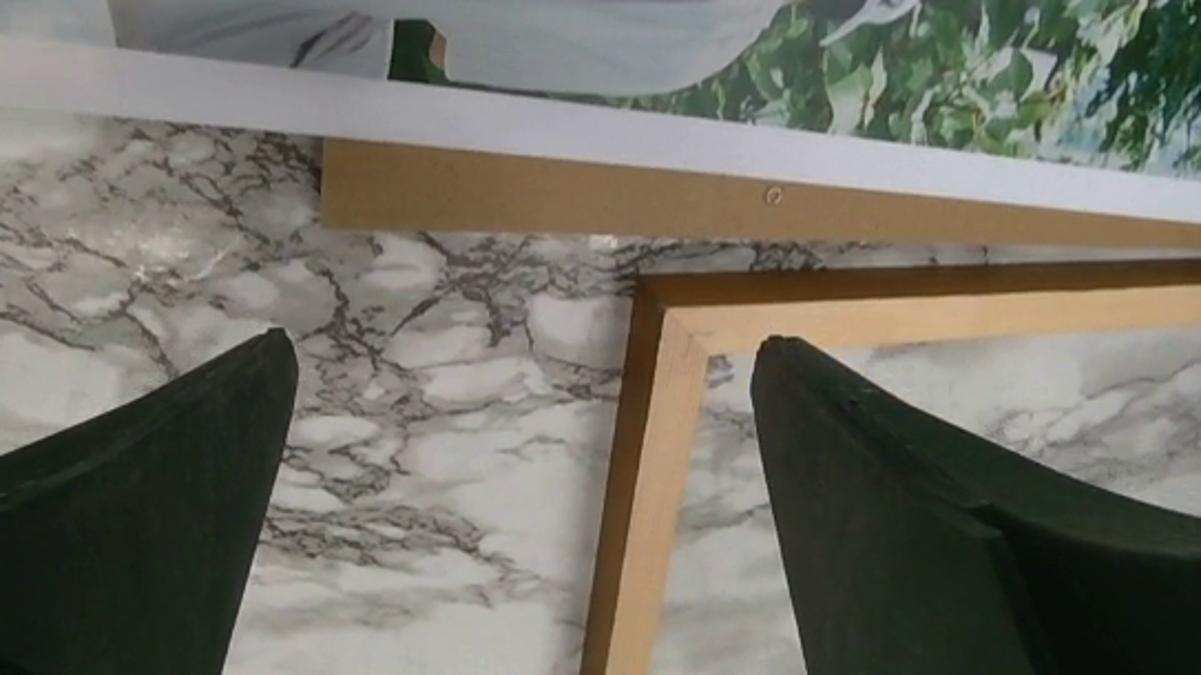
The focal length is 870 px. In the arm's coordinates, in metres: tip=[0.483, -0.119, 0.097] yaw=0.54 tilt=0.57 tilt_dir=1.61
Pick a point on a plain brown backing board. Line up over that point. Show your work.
Plain brown backing board: pixel (379, 184)
Going straight down, the gripper lands at: (453, 221)
Gap right in the image ~ -0.017 m
Gap up in the image ~ 0.011 m
Image right, in the arm's axes = (cos(yaw), sin(yaw)) = (cos(0.54), sin(0.54)) = (0.858, 0.514)
Image up, in the arm's axes = (-sin(yaw), cos(yaw)) = (-0.514, 0.858)
Move = gap right * image right + gap up * image up = -0.017 * (0.858, 0.514) + 0.011 * (-0.514, 0.858) = (-0.020, 0.001) m
Goal = tip + move = (0.483, -0.119) + (-0.020, 0.001) = (0.463, -0.118) m
Distance to move = sqrt((-0.020)**2 + 0.001**2) = 0.02002 m
Lined up before the move (within 0.02 m)? 0.02002 >= 0.02, so no
